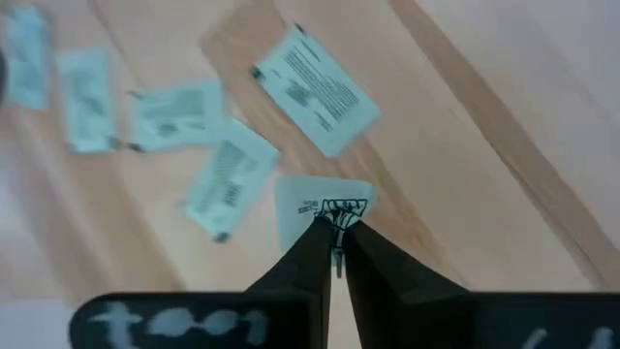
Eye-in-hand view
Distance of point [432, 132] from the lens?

149 millimetres

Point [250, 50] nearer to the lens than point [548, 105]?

No

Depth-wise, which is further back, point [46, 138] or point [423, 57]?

Point [46, 138]

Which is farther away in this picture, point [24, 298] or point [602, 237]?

Point [24, 298]

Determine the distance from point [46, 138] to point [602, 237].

311 millimetres

